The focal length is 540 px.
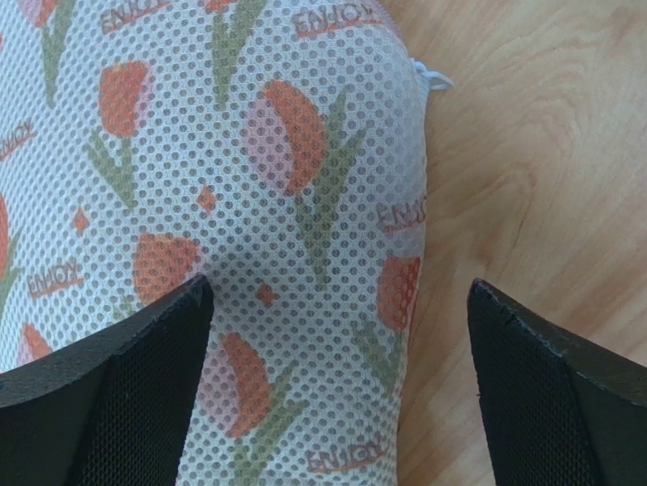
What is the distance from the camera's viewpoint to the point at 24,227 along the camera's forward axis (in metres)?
0.164

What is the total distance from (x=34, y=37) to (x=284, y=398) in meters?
0.134

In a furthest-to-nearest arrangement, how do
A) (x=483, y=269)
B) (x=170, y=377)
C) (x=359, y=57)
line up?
(x=483, y=269), (x=359, y=57), (x=170, y=377)

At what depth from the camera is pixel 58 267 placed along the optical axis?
0.156m

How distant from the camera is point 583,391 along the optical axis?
0.257ft

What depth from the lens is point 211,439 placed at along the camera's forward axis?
151 millimetres

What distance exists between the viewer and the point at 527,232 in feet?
0.530

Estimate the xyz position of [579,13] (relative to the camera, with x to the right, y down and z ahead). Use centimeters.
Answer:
(7.3, -6.5, 14.8)

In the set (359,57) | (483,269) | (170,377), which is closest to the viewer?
(170,377)

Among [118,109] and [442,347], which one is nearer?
[118,109]

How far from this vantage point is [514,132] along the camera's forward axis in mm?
160

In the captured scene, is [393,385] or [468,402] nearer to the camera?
[393,385]

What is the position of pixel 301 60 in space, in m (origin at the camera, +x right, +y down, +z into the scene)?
(-0.006, -0.048, 0.139)

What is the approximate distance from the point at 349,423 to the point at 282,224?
5.7 centimetres

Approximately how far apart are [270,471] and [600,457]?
0.100 m

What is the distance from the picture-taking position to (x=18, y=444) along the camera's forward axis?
6.4 centimetres

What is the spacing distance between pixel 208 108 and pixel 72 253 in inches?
2.24

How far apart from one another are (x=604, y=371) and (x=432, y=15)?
123 millimetres

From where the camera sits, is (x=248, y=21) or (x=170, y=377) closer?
(x=170, y=377)

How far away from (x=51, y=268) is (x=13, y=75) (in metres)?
0.066

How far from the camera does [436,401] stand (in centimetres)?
18.1

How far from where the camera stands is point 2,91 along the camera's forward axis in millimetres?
176

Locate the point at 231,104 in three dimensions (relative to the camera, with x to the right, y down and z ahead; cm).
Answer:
(-2.5, -3.7, 14.3)
